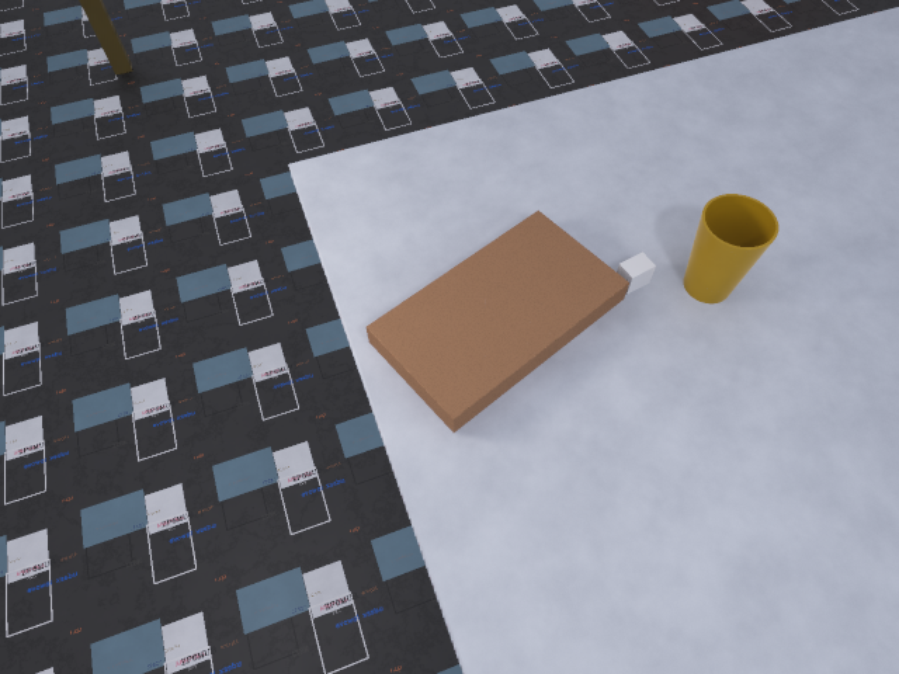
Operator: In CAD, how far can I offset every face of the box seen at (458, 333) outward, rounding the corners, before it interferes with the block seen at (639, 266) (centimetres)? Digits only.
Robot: 0.8
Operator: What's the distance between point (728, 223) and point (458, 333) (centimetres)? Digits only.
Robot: 32.3
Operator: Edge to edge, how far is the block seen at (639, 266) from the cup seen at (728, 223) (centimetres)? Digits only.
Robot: 3.6
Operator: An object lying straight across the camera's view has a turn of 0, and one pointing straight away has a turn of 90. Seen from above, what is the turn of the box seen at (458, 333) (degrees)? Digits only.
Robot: 40
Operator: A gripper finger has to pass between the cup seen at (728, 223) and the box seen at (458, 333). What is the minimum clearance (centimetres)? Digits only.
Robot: 7.1
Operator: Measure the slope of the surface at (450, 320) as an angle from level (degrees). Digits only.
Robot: 0
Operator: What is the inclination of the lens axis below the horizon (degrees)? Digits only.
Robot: 57
